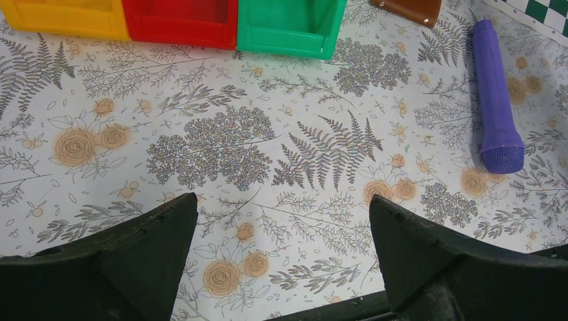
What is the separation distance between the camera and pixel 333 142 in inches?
14.72

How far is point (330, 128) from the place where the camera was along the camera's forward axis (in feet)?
1.238

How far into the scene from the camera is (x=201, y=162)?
34.1 cm

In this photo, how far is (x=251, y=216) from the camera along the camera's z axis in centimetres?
33.8

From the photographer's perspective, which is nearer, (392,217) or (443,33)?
(392,217)

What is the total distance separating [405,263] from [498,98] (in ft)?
1.316

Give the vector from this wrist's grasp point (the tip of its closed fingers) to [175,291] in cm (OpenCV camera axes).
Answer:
(-4.5, 3.6, -2.8)

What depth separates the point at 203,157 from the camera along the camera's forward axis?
1.123ft

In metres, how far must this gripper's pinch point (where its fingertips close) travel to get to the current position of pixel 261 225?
0.198

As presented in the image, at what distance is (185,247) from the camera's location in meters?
0.133

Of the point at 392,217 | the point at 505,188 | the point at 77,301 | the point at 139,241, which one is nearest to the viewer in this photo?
the point at 77,301

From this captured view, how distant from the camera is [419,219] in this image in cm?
10.6

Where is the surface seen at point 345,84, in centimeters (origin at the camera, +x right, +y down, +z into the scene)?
(8.3, -10.8, 39.4)

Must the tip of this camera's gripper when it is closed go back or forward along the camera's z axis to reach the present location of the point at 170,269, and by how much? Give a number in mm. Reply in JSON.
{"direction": "back", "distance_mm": 35}

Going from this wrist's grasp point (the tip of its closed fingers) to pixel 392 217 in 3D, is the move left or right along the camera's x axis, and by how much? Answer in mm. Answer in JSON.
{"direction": "right", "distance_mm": 45}

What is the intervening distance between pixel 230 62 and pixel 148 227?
0.315m

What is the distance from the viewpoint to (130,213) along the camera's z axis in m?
0.317

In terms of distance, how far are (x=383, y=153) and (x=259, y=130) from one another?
0.547 ft

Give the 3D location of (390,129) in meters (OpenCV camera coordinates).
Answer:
(0.143, -0.047, 0.392)

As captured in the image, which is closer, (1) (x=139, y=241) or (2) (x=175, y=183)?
(1) (x=139, y=241)

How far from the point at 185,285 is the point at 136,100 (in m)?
0.221

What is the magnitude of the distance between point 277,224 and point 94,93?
0.265 m

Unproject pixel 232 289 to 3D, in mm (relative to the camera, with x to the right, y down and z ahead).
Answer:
(-59, 141, 319)

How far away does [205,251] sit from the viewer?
1.057 feet

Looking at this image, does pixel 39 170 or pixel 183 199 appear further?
pixel 39 170

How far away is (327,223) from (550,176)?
1.153 feet

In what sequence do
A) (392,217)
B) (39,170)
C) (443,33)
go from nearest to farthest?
(392,217), (39,170), (443,33)
